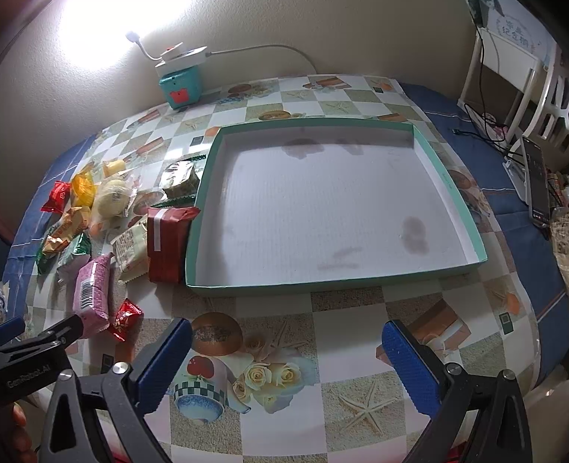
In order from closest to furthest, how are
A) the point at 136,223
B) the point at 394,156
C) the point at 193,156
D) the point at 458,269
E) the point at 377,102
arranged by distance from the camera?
the point at 458,269
the point at 136,223
the point at 394,156
the point at 193,156
the point at 377,102

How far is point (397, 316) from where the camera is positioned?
171mm

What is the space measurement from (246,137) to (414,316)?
0.298m

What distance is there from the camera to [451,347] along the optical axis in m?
0.145

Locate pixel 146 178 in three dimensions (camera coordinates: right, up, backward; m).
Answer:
(-0.210, 0.086, -0.297)

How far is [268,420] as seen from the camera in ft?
0.426

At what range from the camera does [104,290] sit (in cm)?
17.9

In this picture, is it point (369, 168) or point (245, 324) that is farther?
point (369, 168)

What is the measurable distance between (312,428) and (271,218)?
19.8cm

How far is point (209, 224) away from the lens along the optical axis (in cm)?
23.1

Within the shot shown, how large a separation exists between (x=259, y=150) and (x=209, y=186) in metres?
0.089

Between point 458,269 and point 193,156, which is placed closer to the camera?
point 458,269

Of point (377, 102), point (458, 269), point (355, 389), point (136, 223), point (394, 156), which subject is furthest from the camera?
point (377, 102)

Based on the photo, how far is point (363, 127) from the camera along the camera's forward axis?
29.0 cm

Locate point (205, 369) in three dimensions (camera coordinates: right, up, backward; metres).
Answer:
(-0.067, -0.113, -0.157)

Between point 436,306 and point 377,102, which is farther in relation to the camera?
point 377,102

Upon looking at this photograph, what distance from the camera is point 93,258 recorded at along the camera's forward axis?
22.8 cm

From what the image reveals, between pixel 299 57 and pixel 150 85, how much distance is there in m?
0.361

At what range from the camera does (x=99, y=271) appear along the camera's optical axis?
18.7 centimetres

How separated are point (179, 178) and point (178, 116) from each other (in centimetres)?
24.2

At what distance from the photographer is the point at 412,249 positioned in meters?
0.204

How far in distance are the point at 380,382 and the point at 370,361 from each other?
0.020 metres

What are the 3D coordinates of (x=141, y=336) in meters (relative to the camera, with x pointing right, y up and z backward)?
(-0.140, -0.099, -0.174)
